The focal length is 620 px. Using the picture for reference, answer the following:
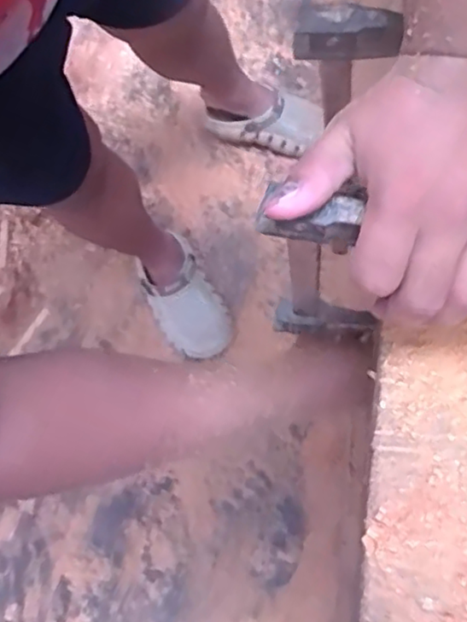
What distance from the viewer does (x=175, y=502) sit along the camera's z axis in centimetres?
119.4

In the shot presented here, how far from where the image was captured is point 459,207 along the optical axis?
253mm

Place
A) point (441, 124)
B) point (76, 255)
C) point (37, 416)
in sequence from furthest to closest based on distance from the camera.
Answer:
point (76, 255) → point (37, 416) → point (441, 124)

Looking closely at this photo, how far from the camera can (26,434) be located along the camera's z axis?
43.0 centimetres

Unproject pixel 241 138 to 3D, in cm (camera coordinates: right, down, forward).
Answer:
(1.8, -35.3, 124.3)

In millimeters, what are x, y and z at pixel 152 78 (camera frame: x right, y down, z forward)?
(-174, -514, 1354)

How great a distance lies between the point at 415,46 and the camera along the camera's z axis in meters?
0.27

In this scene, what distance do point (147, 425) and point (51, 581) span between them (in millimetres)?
872

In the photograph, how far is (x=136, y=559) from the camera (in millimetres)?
1184

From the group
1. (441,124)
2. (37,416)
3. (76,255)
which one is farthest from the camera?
(76,255)

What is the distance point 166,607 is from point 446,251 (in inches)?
42.01

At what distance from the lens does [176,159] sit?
4.344 ft

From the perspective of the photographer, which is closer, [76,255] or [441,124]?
[441,124]

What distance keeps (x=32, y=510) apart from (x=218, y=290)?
1.678ft

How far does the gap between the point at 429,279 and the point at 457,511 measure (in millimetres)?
131

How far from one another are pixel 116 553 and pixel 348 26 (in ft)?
3.54

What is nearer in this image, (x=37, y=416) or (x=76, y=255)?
(x=37, y=416)

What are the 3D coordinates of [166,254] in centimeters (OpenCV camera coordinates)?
(-11.8, -10.9, 118.0)

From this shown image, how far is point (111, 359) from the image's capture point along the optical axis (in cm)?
47.4

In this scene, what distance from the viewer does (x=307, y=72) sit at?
1.31 metres

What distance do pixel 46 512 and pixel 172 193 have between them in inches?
25.07

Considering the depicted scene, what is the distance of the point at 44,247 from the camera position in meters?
1.32

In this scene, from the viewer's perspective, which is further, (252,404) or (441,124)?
(252,404)
